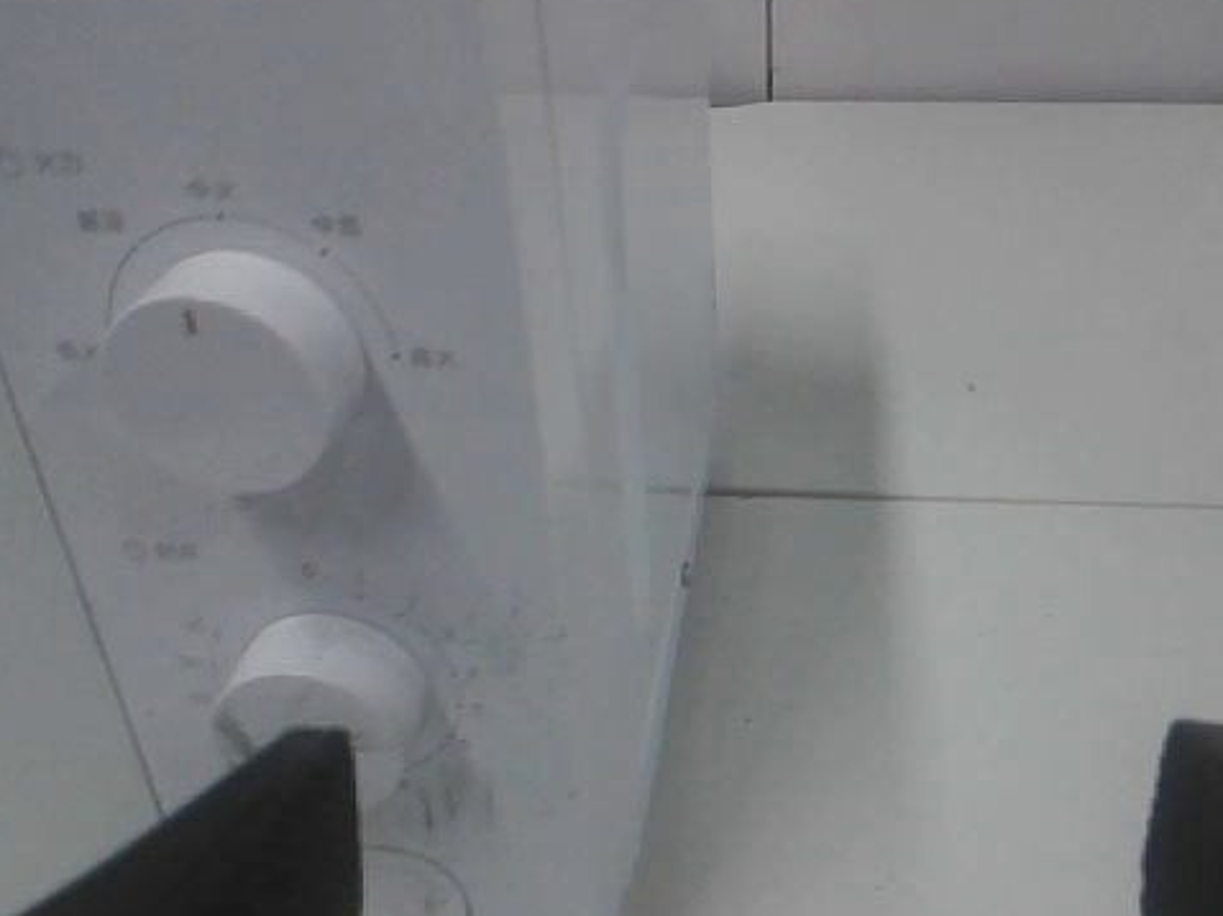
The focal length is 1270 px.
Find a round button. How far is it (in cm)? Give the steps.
Location: (231, 367)
Endpoints: (149, 456), (319, 286)
Apparent size = sqrt((319 - 149)**2 + (456 - 286)**2) = 240 px
Actual size ~ 3.9 cm
Depth = focal length * actual size / apparent size = 1270 * 3.9 / 240 = 20.6 cm
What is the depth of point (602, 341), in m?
0.271
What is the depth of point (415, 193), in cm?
19.9
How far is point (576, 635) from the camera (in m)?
0.254
